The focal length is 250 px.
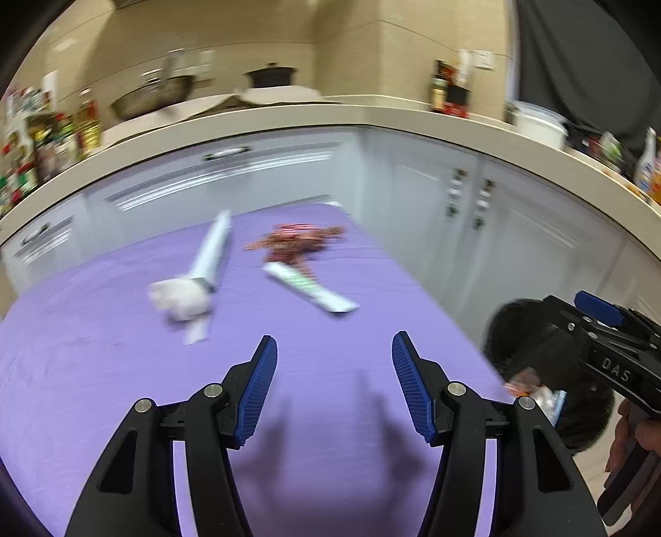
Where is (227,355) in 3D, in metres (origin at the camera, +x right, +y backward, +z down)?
(-0.086, -0.184, 0.062)

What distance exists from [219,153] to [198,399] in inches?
23.31

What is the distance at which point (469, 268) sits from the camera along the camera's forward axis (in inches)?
21.89

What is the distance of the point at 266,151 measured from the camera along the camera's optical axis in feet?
1.91

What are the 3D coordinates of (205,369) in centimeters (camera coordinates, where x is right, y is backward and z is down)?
(-10.2, -17.3, 7.2)

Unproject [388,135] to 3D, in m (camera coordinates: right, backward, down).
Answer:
(0.150, -0.620, -0.401)

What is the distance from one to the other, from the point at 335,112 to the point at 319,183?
0.22 metres

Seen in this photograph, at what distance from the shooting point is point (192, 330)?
0.20m

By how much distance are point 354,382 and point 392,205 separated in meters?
0.64

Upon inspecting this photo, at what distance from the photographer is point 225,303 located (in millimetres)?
228

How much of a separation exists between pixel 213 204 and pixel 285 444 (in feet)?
1.99

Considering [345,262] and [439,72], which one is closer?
[345,262]

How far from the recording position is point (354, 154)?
72.2 centimetres

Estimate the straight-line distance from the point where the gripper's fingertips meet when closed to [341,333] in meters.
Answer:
0.07

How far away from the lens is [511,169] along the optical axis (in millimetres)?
372

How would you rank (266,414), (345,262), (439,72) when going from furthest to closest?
(439,72) → (345,262) → (266,414)

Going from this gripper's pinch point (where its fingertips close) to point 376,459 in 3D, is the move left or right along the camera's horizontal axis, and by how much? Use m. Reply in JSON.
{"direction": "right", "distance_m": 0.026}

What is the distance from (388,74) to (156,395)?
1.00 m

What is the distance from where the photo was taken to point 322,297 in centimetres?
22.1

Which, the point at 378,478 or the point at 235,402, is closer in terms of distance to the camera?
the point at 235,402

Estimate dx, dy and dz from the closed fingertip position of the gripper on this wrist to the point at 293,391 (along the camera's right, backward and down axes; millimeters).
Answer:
(-29, -32, 44)

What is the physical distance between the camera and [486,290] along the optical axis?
52.9cm

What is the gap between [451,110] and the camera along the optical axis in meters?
0.76

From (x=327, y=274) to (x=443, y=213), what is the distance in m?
0.44

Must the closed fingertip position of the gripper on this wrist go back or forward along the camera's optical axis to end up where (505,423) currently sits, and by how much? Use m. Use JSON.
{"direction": "back", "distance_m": 0.069}

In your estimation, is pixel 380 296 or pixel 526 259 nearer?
pixel 380 296

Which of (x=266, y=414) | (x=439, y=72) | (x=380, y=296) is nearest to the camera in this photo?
(x=266, y=414)
